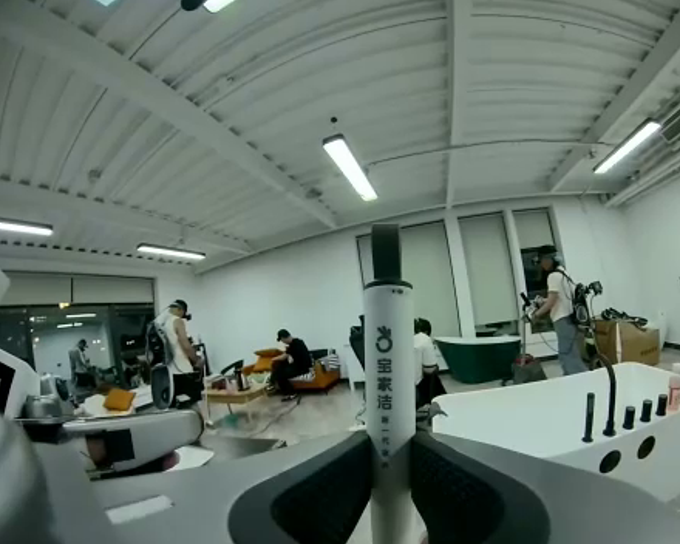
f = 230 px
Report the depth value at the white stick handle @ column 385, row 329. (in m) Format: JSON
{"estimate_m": 0.092}

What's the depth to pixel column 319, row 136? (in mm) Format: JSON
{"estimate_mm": 2128}

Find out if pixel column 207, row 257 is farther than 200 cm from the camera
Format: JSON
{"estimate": true}

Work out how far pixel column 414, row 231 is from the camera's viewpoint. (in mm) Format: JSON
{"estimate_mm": 3645}

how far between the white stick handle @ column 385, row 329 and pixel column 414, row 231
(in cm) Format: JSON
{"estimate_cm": 380.5}

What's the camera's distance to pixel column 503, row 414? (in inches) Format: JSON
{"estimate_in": 35.3}

